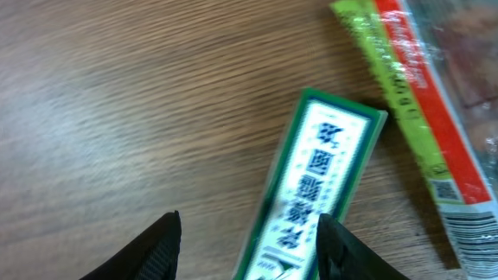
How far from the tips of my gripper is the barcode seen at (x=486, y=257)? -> ~99mm
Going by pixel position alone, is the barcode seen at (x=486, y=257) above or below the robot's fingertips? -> below
